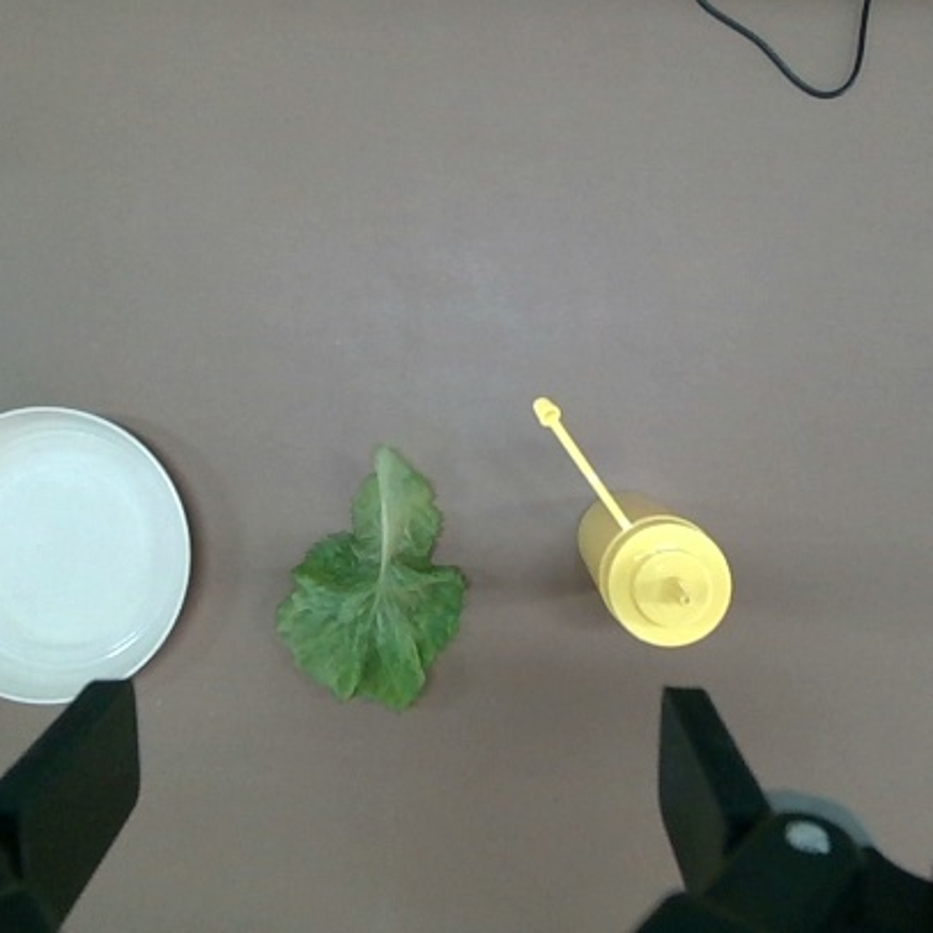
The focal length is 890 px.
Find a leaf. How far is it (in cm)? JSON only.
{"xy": [371, 612], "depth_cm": 58.4}
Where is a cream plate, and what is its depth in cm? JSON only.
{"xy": [42, 529], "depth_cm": 61.0}
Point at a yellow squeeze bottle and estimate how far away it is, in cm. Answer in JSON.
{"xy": [660, 575], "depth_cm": 42.9}
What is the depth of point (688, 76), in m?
0.608
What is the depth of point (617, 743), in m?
0.597
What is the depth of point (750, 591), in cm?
59.7
